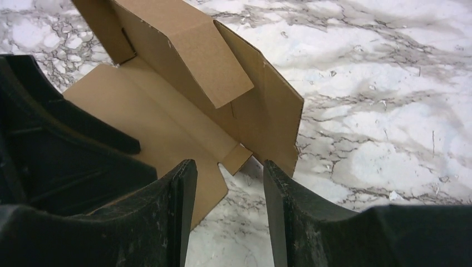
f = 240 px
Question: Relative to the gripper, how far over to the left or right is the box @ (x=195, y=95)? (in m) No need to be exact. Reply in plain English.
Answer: 0.04 meters left, more or less.

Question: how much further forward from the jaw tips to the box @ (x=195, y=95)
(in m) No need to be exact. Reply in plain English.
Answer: Close to 0.10 meters.

